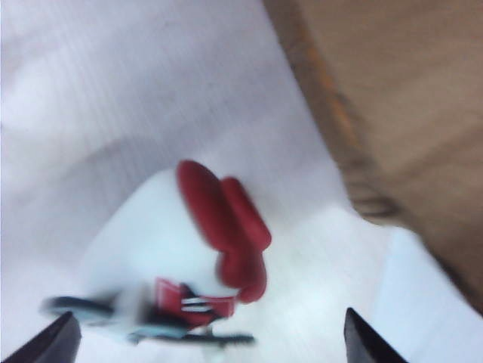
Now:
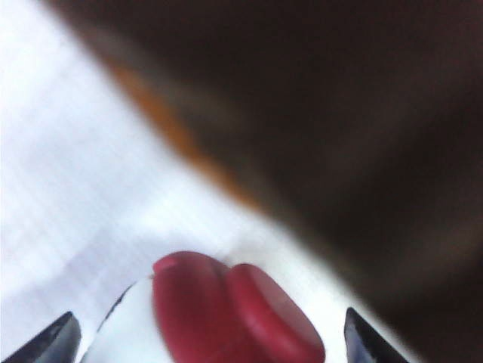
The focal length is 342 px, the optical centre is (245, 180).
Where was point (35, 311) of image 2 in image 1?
[99, 202]
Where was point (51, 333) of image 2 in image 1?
on the gripper
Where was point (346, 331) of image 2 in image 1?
on the gripper
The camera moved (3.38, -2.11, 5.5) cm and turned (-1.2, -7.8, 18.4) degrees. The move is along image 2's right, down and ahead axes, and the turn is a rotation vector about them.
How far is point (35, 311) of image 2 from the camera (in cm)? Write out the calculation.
In image 1: (99, 202)
Lens distortion: small
Corrected for the turn = (99, 202) rotated by (1.2, 7.8, -18.4) degrees = (163, 230)
Parallax in x = 163 − 35 = 128 px
Pixels from centre = 163 − 245 = -82 px
Depth = (focal length × move right − pixels from centre × move ahead) / parallax = (342 × 3.38 − (-82) × 5.5) / 128 = (1155.96 − (-451)) / 128 = 1606.96 / 128 = 12.6 cm
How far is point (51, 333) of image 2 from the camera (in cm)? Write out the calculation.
In image 1: it moves with the camera, so can't triangulate
Depth ≈ 8.4 cm
